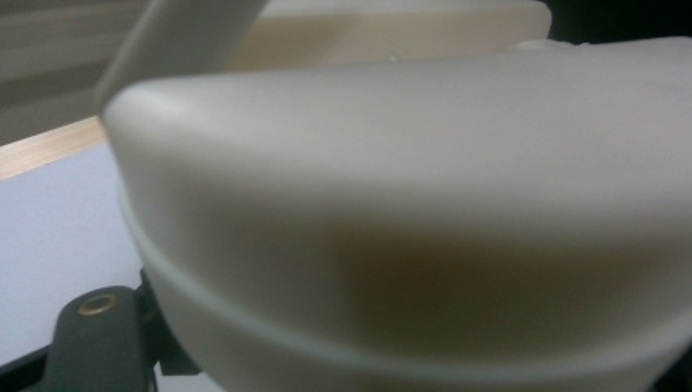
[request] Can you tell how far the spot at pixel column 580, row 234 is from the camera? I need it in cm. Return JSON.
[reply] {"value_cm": 5.7}
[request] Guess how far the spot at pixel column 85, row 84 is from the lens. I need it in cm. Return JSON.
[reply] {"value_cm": 114.2}
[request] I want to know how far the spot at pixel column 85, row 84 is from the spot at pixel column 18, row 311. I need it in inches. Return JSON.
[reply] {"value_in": 50.9}
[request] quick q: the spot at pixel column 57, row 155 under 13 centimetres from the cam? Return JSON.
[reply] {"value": false}
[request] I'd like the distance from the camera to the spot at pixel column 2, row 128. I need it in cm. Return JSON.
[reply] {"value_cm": 103.8}
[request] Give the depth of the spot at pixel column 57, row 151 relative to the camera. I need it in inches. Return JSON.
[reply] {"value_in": 11.1}
